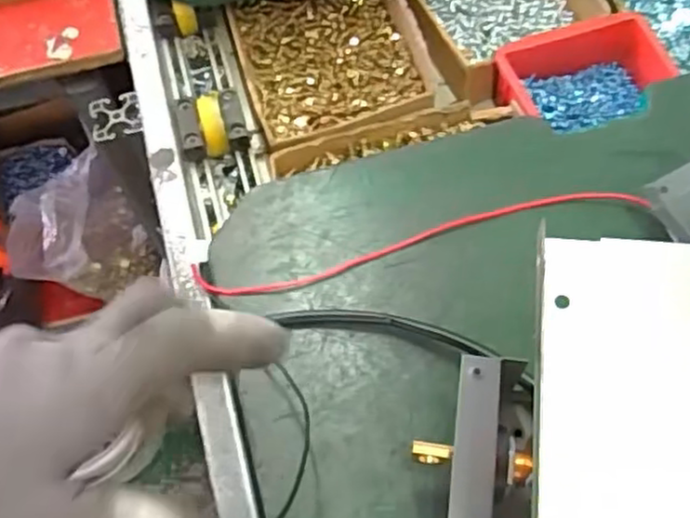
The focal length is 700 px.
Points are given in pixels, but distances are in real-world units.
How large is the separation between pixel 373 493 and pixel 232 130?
31.1 cm

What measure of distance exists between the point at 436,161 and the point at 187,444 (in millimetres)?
842

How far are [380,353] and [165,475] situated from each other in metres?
0.85

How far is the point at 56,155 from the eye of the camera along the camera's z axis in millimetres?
961

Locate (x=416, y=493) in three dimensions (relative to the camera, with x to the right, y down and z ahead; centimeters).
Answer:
(4.0, 13.1, 38.9)

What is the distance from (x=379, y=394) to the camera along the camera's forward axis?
1.372 feet

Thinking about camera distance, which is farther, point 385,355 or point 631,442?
point 385,355

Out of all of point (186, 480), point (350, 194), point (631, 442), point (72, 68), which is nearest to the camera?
point (631, 442)

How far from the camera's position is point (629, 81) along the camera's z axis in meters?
0.61

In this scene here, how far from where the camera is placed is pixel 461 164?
494mm

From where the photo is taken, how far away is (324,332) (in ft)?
1.44

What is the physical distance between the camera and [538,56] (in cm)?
58.7

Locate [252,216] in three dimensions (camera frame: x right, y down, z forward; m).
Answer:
(-0.063, -0.029, 0.482)

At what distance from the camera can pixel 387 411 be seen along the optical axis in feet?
1.35

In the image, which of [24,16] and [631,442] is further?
[24,16]

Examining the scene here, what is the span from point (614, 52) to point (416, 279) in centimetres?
30.6

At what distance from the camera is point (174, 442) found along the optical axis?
117.1 cm

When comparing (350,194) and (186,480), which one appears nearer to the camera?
(350,194)

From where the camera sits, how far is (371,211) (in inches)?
18.96

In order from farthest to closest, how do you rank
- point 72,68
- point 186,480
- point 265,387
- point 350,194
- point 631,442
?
point 186,480
point 72,68
point 350,194
point 265,387
point 631,442

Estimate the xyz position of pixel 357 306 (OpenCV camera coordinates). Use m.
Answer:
(0.008, 0.030, 0.444)

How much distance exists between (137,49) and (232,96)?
0.08 m

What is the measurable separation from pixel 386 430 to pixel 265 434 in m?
0.07
